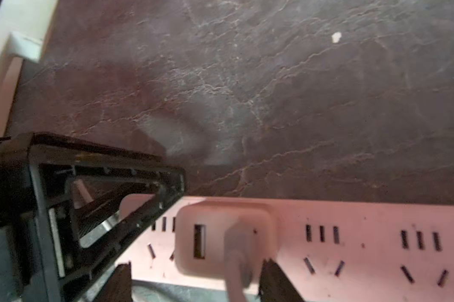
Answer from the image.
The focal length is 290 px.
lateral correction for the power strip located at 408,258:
right
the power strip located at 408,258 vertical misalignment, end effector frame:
down: 2 cm
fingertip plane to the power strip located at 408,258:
3 cm
